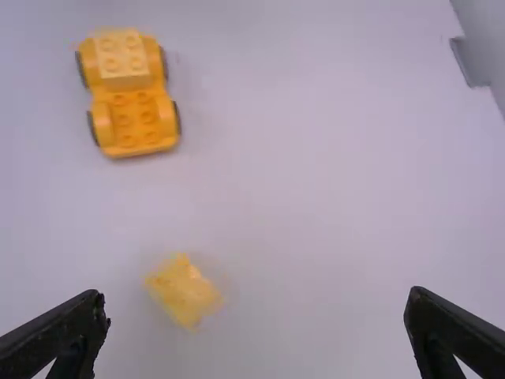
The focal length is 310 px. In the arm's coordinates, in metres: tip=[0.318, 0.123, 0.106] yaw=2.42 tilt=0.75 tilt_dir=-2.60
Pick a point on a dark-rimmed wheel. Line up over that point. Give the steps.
Dark-rimmed wheel: pixel (77, 54)
Going straight down, the gripper lands at: (206, 288)
Offset right in the picture ≈ -0.097 m
Offset up in the picture ≈ 0.159 m
Picture right, in the arm's axes = (cos(yaw), sin(yaw)) = (cos(2.42), sin(2.42)) = (-0.751, 0.661)
Picture up, in the arm's axes = (-sin(yaw), cos(yaw)) = (-0.661, -0.751)
Move = offset right * picture right + offset up * picture up = -0.097 * (-0.751, 0.661) + 0.159 * (-0.661, -0.751) = (-0.032, -0.184) m
Target = tip + move = (0.318, 0.123) + (-0.032, -0.184) = (0.286, -0.061) m
Length of the move = sqrt((-0.032)^2 + (-0.184)^2) = 0.187 m
Lined up before the move (within 0.02 m)? 0.187 >= 0.02, so no
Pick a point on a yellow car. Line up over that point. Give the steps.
Yellow car: pixel (134, 114)
Going straight down, the gripper lands at: (206, 288)
Offset right in the picture ≈ -0.057 m
Offset up in the picture ≈ 0.121 m
Picture right, in the arm's axes = (cos(yaw), sin(yaw)) = (cos(2.42), sin(2.42)) = (-0.751, 0.661)
Picture up, in the arm's axes = (-sin(yaw), cos(yaw)) = (-0.661, -0.751)
Move = offset right * picture right + offset up * picture up = -0.057 * (-0.751, 0.661) + 0.121 * (-0.661, -0.751) = (-0.037, -0.129) m
Target = tip + move = (0.318, 0.123) + (-0.037, -0.129) = (0.281, -0.006) m
Length of the move = sqrt((-0.037)^2 + (-0.129)^2) = 0.134 m
Lined up before the move (within 0.02 m)? 0.134 >= 0.02, so no
